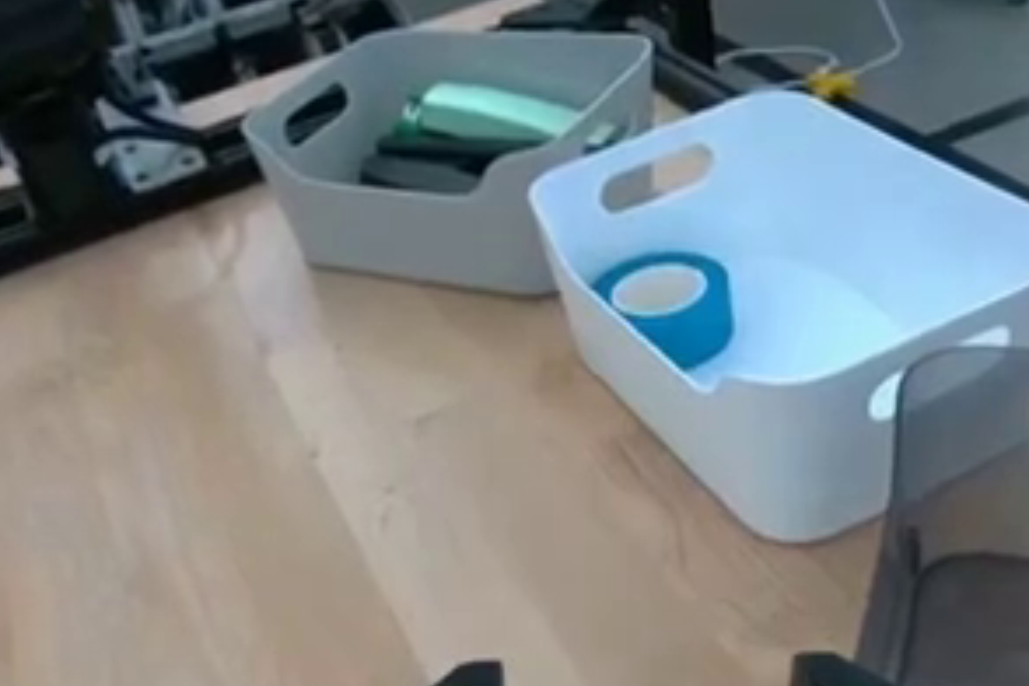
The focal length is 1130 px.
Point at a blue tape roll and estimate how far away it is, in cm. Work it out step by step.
Pixel: (663, 288)
Opposite edges: (639, 261), (726, 342)
Apparent size = √((726 - 639)² + (342 - 261)²) = 119 px
Physical size ≈ 5.5 cm
Depth = focal length · physical size / apparent size = 1130 · 5.5 / 119 = 52.2 cm
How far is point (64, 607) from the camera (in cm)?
46.3
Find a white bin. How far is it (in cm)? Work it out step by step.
Pixel: (890, 260)
Opposite edges: (640, 417), (905, 147)
Apparent size = √((905 - 640)² + (417 - 147)²) = 378 px
Physical size ≈ 15.7 cm
Depth = focal length · physical size / apparent size = 1130 · 15.7 / 378 = 46.9 cm
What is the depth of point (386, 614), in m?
0.427
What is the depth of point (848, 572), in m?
0.403
